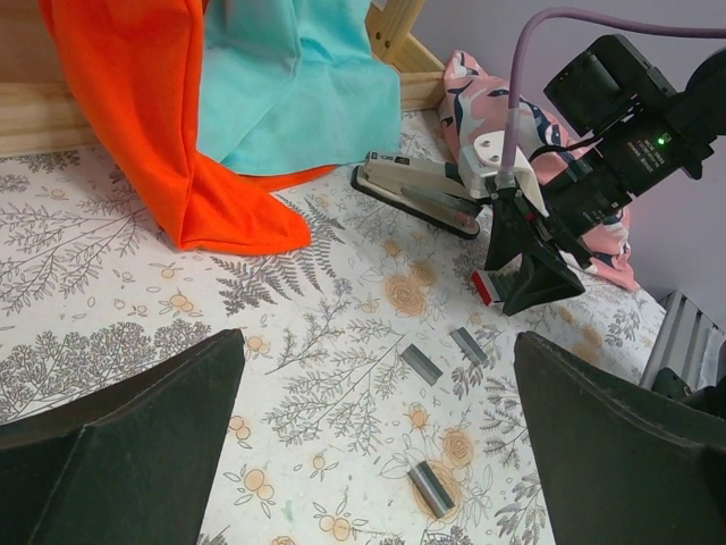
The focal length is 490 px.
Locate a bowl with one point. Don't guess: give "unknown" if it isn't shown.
unknown
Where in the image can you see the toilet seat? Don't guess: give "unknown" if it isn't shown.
unknown
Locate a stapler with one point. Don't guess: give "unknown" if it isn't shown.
(420, 191)
